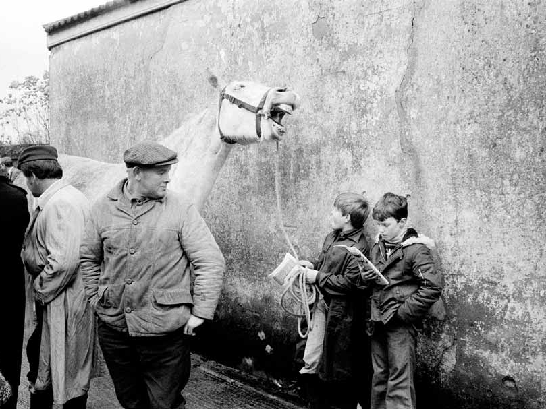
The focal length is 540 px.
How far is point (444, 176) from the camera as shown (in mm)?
3479

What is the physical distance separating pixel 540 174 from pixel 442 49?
3.36 ft

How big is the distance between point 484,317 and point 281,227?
1749mm

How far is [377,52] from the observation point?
3840mm

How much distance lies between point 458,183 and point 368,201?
66cm

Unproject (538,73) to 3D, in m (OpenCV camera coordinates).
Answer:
(1.48, -0.74, 3.04)

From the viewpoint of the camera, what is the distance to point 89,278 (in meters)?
3.09

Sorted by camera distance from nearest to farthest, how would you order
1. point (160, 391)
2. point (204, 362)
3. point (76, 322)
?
point (160, 391) < point (76, 322) < point (204, 362)

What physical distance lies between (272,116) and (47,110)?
968 cm

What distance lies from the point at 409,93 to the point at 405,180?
23.2 inches

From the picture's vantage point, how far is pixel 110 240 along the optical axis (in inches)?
114

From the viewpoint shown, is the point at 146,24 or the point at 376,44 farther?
the point at 146,24

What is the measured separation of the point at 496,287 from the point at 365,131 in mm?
1390

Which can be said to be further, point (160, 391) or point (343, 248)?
point (343, 248)

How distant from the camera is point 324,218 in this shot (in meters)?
4.22

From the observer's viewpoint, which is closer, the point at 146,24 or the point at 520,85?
the point at 520,85

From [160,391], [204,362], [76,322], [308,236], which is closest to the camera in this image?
[160,391]

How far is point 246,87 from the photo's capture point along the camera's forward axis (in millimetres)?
3887

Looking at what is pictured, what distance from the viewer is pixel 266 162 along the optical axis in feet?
15.5

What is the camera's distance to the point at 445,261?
349cm

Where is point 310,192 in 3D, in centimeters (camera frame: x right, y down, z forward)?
(29, -10, 431)

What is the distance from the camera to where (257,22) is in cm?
473

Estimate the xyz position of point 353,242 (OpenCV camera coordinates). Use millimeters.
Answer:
(540, 252, 3623)
